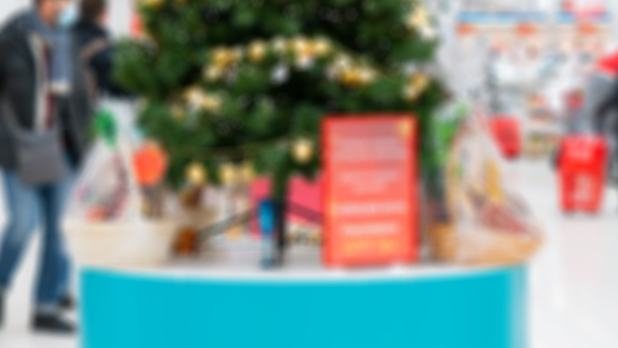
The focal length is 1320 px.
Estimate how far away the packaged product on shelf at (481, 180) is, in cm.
328.5
